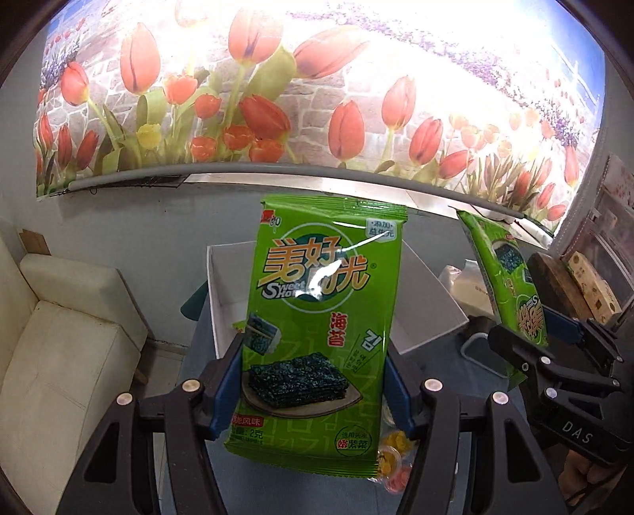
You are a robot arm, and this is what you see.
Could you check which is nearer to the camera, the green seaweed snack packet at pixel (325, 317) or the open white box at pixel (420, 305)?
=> The green seaweed snack packet, by the look of it.
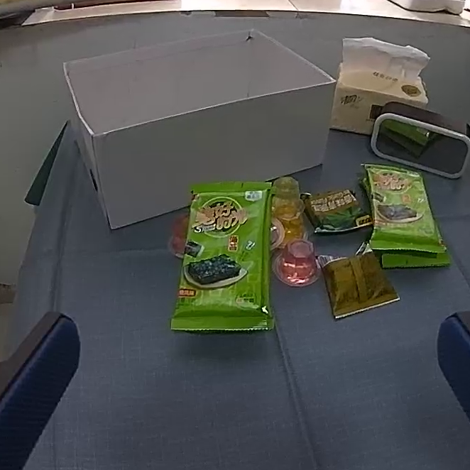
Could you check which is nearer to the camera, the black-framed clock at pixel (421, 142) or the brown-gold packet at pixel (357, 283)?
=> The brown-gold packet, by the look of it.
